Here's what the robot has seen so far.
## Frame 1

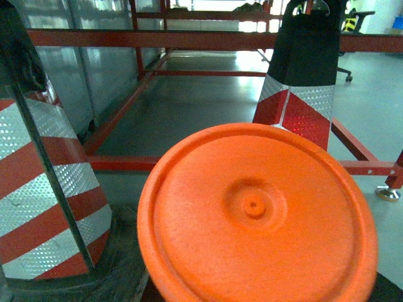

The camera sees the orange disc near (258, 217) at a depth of 0.066 metres.
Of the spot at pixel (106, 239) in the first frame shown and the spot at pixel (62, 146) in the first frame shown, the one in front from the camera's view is the spot at pixel (62, 146) in the first frame shown.
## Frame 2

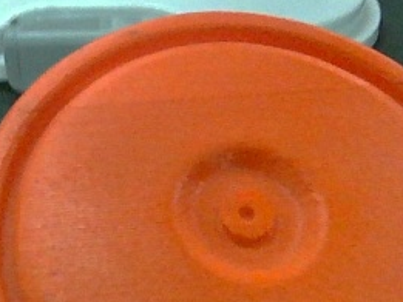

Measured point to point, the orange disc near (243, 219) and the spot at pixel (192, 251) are 0.006 metres apart.
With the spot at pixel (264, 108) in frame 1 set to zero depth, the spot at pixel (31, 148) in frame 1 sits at -0.087 metres.
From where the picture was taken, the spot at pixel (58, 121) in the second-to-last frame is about 0.513 metres away.
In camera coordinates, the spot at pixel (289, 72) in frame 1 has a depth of 0.448 metres.
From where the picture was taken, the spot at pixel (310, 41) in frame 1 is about 0.429 metres away.
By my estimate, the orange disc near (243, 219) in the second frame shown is 0.064 metres from the camera.
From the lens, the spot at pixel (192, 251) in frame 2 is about 0.063 metres away.
